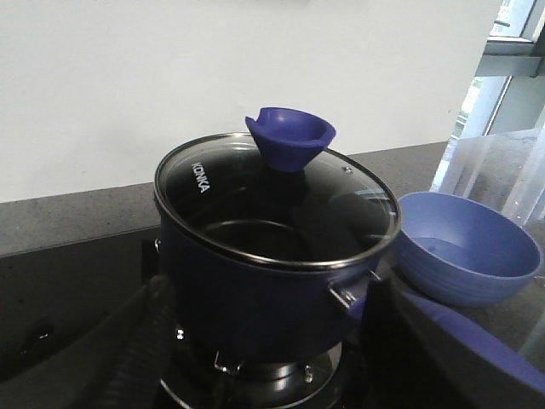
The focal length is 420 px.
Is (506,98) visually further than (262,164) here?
Yes

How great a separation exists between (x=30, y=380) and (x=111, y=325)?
0.020 m

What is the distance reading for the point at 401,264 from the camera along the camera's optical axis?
0.425 metres

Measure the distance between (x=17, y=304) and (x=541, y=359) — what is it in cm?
47.0

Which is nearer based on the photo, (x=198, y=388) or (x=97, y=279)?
(x=198, y=388)

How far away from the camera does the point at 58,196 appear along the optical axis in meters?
0.488

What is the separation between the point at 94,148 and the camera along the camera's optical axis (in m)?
0.487

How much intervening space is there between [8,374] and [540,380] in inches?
12.92

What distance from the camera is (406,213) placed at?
0.480 m

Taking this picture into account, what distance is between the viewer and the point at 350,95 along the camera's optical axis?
2.141ft

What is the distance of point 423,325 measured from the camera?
8.7 centimetres

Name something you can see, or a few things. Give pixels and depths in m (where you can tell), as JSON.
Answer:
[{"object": "pot", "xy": [255, 289], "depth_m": 0.230}, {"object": "blue cup-shaped knob", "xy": [289, 139]}, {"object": "glass lid", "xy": [273, 205]}, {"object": "clear plastic container", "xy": [501, 166]}]

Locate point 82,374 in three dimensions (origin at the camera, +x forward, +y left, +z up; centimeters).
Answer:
(6.7, 3.0, -3.0)

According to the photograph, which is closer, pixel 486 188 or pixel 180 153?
pixel 180 153

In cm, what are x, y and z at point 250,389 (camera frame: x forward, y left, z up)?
(30.1, 1.6, -14.4)

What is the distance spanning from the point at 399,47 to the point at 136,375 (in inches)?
26.13

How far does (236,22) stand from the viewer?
49.8 cm

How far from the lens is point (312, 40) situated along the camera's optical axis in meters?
0.566
